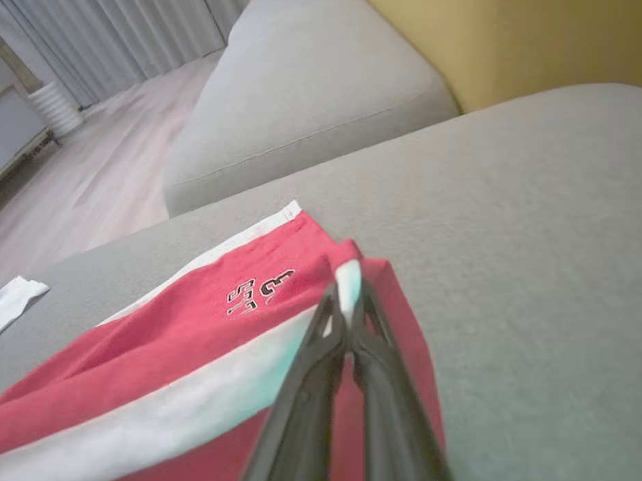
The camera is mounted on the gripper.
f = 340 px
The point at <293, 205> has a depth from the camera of 35 cm.
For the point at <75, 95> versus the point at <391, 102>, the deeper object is the point at <75, 95>.
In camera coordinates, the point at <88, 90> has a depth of 358 cm.
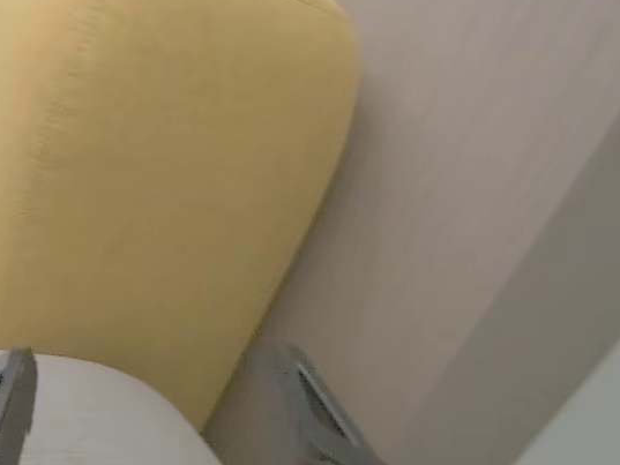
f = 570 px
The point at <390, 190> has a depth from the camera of 57 cm.
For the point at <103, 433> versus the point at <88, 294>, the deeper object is the point at <88, 294>.
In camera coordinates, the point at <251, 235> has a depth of 54 cm.
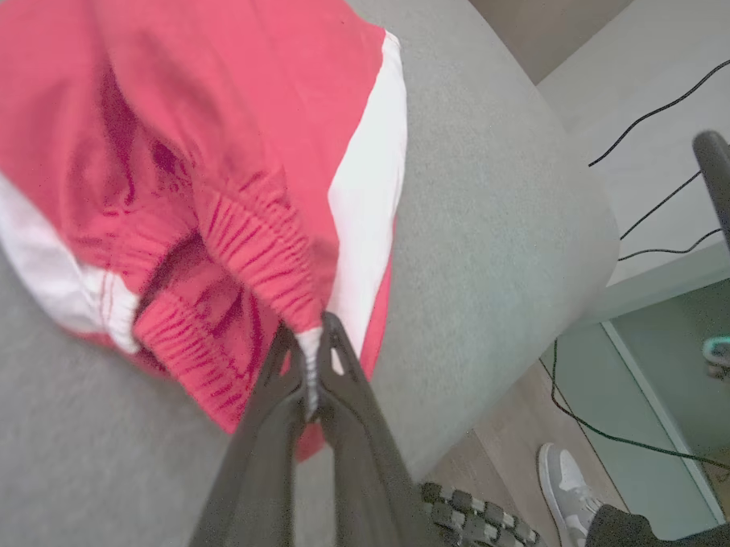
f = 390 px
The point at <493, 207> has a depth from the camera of 36 cm.
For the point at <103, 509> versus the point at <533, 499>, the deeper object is the point at <533, 499>.
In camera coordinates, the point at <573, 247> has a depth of 43 cm.
